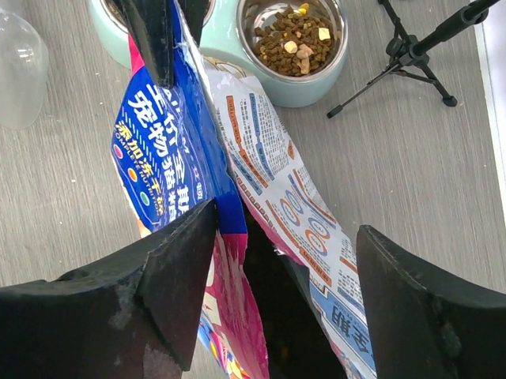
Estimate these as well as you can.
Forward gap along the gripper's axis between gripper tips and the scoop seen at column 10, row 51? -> 267 millimetres
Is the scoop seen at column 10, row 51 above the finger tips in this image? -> yes
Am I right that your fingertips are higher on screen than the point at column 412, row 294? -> yes
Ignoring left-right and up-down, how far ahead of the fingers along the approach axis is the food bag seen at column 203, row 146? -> 27 millimetres
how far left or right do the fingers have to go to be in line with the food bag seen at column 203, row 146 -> 36 millimetres to the left
